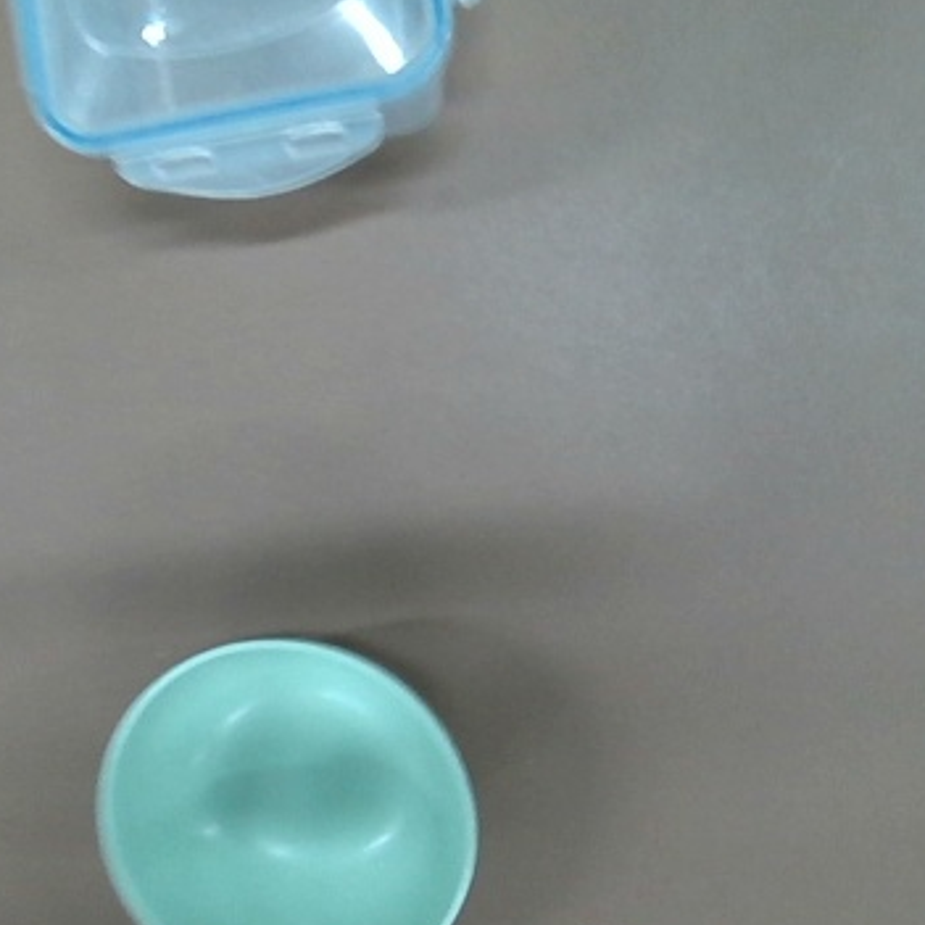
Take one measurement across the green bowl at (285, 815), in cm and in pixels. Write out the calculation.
Physical size ~ 13.6 cm
Opposite edges: (98, 822), (475, 822)
Apparent size = 475 - 98 = 377 px
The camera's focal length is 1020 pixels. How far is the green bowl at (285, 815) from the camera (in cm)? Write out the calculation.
Distance = focal length * physical size / apparent size = 1020 * 13.6 / 377 = 36.8 cm
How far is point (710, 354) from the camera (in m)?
0.353
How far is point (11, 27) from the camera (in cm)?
37.6
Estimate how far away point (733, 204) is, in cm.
34.3
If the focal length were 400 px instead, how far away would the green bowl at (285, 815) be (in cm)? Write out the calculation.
Distance = focal length * physical size / apparent size = 400 * 13.6 / 377 = 14.4 cm
